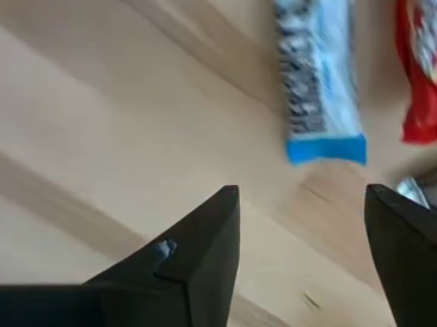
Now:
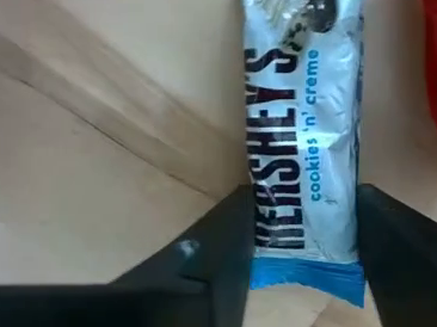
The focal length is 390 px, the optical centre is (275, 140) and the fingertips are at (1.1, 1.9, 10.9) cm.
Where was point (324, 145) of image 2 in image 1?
[331, 64]
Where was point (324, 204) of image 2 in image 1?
[335, 100]
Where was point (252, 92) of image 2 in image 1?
[281, 33]
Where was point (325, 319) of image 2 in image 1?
[310, 180]
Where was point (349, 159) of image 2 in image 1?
[348, 73]
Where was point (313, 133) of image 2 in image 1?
[324, 56]
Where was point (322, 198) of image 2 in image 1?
[334, 97]
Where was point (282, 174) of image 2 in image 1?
[306, 84]
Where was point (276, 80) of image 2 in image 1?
[297, 24]
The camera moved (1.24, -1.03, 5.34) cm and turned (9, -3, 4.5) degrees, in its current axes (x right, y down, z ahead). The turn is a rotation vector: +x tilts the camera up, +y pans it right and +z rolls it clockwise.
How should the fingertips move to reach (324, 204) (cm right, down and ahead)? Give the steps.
In image 1: (335, 100)
Lens distortion: small
Without the rotation = (335, 100) rotated by (-9, 3, -4.5) degrees = (355, 156)
Disparity in y = 156 − 204 = -48 px
Pixels from centre = 156 − 140 = 16 px
Depth = (focal length × move down − pixels from centre × move ahead) ÷ disparity = (390 × (-1.03) − 16 × 5.34) ÷ (-48) = (-401.7 − 85.44) ÷ (-48) = -487.14 ÷ (-48) = 10.1 cm
Right of the camera = (x − centre x) × depth ÷ focal length = (324 − 275) × 10.1 ÷ 390 = 1.3 cm
Down from the camera = (y − centre y) × depth ÷ focal length = (204 − 140) × 10.1 ÷ 390 = 1.7 cm
Offset = (right, down, depth) − fingertips = (1.3, 1.7, 10.1) − (1.1, 1.9, 10.9) = (0.2, -0.2, -0.8) cm
If I closed now, would that point be between the fingertips? yes
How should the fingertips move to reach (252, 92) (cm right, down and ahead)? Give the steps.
In image 1: (281, 33)
Lens distortion: small
Without the rotation = (281, 33) rotated by (-9, 3, -4.5) degrees = (295, 96)
Disparity in x = 295 − 252 = 43 px
Pixels from centre = 295 − 275 = 20 px
Depth = (focal length × move right − pixels from centre × move ahead) ÷ disparity = (390 × 1.24 − 20 × 5.34) ÷ 43 = (483.6 − 106.8) ÷ 43 = 376.8 ÷ 43 = 8.8 cm
Right of the camera = (x − centre x) × depth ÷ focal length = (252 − 275) × 8.8 ÷ 390 = -0.5 cm
Down from the camera = (y − centre y) × depth ÷ focal length = (92 − 140) × 8.8 ÷ 390 = -1.1 cm
Offset = (right, down, depth) − fingertips = (-0.5, -1.1, 8.8) − (1.1, 1.9, 10.9) = (-1.6, -3.0, -2.1) cm
If I closed now, would that point be between the fingertips? no
